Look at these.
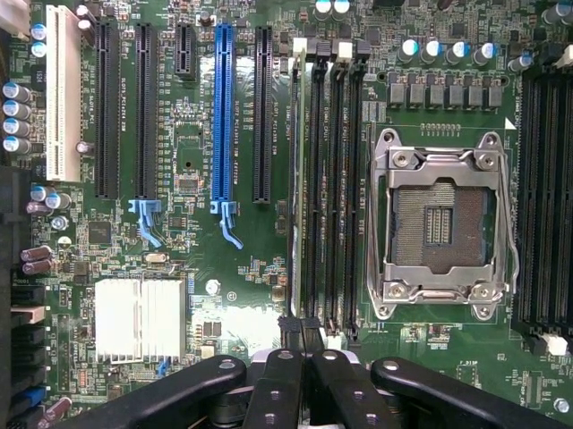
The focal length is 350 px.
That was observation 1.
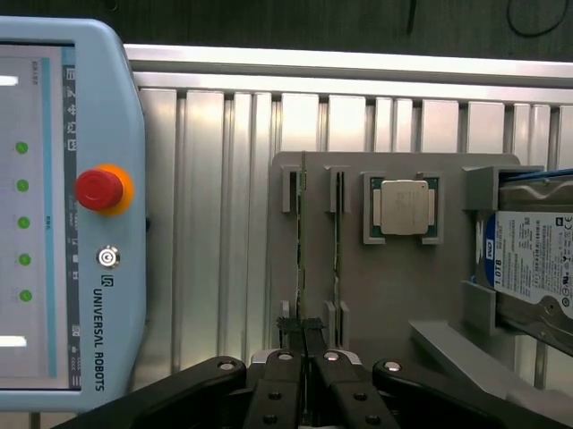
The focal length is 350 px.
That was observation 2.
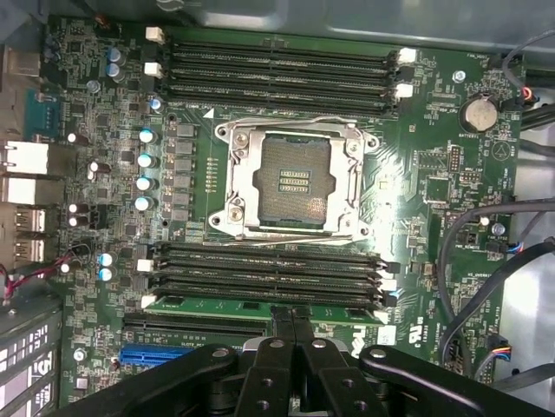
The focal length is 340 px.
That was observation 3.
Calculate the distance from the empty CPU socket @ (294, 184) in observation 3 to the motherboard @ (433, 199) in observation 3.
about 90 mm
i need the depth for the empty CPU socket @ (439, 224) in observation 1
about 188 mm
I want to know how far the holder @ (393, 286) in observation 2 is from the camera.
about 294 mm
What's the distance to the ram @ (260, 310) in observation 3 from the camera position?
about 200 mm
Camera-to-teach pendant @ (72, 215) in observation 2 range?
about 262 mm
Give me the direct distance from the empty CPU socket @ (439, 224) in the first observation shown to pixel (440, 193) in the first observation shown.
about 17 mm
